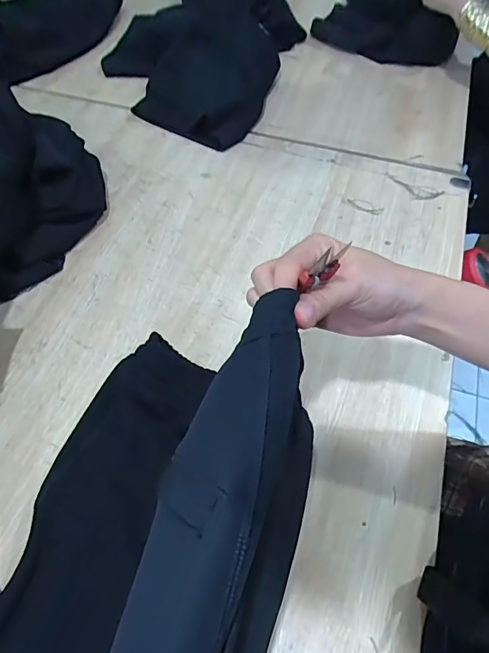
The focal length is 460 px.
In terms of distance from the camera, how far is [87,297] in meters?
0.52

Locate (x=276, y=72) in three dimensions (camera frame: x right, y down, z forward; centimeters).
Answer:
(5.6, -44.3, 77.8)

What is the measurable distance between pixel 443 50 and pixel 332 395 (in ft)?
2.26

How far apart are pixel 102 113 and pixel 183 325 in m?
0.45

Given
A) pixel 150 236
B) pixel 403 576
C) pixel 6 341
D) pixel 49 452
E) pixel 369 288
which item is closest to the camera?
pixel 369 288

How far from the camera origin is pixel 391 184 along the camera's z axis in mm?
623

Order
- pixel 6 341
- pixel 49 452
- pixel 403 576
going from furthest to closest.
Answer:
pixel 6 341 → pixel 49 452 → pixel 403 576

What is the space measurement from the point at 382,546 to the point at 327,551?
0.04 metres

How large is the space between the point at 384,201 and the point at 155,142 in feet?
1.16

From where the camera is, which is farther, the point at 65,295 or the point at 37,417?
the point at 65,295

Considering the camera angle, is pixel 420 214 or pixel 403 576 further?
pixel 420 214

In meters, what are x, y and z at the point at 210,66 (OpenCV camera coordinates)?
(-0.056, -0.433, 0.744)

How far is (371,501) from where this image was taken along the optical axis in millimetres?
402

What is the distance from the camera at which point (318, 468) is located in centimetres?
41.3

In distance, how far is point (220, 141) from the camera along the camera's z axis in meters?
0.67

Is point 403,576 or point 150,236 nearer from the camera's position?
point 403,576

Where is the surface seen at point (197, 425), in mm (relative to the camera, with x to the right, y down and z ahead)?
(-27, 57, 267)

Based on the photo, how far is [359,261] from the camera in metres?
0.31

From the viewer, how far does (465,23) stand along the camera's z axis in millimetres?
679

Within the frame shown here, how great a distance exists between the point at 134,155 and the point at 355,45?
0.51 m

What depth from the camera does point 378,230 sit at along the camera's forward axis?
0.57 meters

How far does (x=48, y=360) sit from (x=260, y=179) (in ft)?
1.19

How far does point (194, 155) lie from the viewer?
0.67 meters
